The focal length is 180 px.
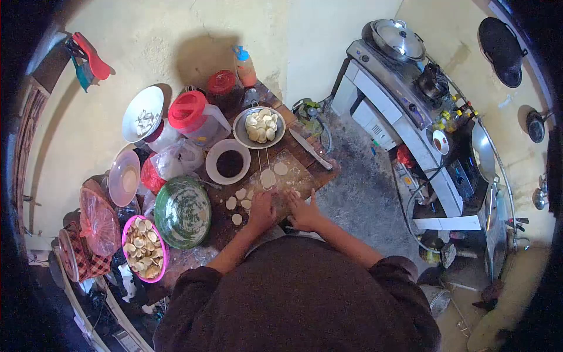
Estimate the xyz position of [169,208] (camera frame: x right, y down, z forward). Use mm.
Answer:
(-446, 143, 581)

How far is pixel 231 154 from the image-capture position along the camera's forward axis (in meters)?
0.606

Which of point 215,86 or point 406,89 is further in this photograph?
point 406,89

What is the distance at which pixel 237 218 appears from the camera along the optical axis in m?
0.576

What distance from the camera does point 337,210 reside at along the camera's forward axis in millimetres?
1391

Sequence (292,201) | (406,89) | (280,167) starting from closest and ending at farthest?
(292,201)
(280,167)
(406,89)

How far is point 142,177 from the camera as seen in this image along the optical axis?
52.5 cm

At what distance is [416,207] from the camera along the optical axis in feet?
4.301

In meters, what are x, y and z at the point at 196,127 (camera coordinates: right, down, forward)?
(-0.269, -0.132, 0.490)

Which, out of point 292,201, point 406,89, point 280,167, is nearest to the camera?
point 292,201

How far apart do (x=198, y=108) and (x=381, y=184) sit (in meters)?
1.503

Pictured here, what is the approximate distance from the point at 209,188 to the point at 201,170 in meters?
0.075

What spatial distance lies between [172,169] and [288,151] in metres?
0.419

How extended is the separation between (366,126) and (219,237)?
1487 millimetres

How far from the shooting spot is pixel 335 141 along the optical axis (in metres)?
1.521

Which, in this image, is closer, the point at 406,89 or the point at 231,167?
the point at 231,167

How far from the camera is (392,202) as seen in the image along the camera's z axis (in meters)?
1.401

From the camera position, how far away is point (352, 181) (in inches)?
56.50

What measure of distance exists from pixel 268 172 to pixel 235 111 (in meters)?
0.266

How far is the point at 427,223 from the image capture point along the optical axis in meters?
1.255

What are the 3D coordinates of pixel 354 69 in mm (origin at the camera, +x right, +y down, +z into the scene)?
(482, -707, 1048)

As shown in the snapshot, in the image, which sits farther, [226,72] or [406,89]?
[406,89]

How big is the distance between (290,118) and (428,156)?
0.918 metres
